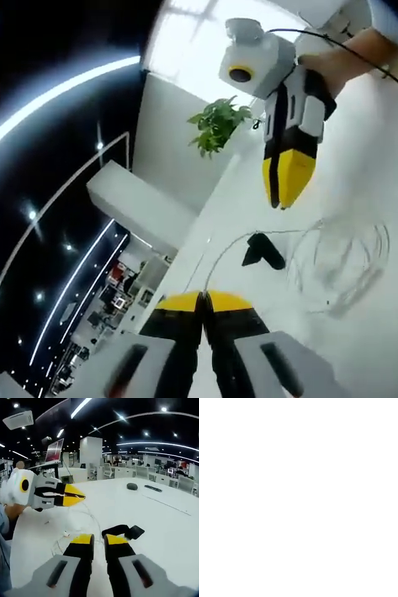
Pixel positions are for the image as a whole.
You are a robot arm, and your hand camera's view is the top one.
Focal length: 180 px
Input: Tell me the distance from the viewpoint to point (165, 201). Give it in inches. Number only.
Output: 103.8
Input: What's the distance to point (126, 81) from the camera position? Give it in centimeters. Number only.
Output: 189.6
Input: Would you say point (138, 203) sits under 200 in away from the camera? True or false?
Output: true
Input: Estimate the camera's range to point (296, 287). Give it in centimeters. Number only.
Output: 12.3
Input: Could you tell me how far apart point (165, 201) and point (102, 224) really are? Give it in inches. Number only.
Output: 76.3
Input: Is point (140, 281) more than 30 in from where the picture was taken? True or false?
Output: true
